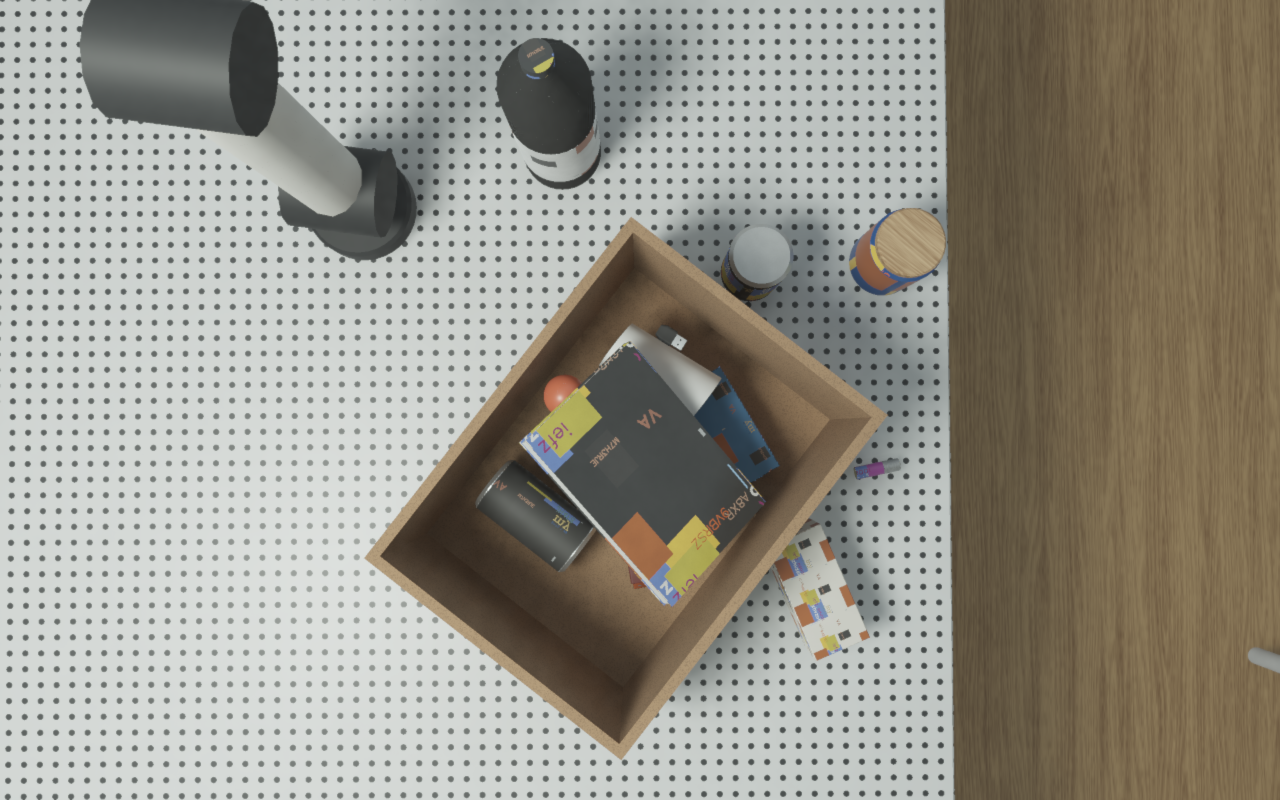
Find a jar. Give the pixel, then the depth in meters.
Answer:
(897, 251), 1.073 meters

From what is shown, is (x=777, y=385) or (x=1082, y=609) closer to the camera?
(x=777, y=385)

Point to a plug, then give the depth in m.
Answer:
(670, 337), 1.090 m

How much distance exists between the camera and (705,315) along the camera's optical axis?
3.778ft

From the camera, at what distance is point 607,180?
1.214m

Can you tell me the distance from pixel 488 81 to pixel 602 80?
130 mm

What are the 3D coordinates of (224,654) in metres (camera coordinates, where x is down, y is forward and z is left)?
(0.285, 1.199, 0.466)

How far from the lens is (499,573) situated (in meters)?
1.198

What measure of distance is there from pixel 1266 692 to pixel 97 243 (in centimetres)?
191.6

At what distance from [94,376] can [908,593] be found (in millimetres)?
949

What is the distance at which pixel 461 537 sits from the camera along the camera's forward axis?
119.9 centimetres

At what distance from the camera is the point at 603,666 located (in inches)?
47.06

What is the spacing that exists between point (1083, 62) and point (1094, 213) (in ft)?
0.866

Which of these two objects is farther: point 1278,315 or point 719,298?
point 1278,315

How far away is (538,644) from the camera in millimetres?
1101

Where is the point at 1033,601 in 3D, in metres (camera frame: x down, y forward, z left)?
(0.345, 1.830, -0.673)

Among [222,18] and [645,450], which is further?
[645,450]

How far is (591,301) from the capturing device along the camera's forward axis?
3.520 ft

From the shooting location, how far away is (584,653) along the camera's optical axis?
1.196 m
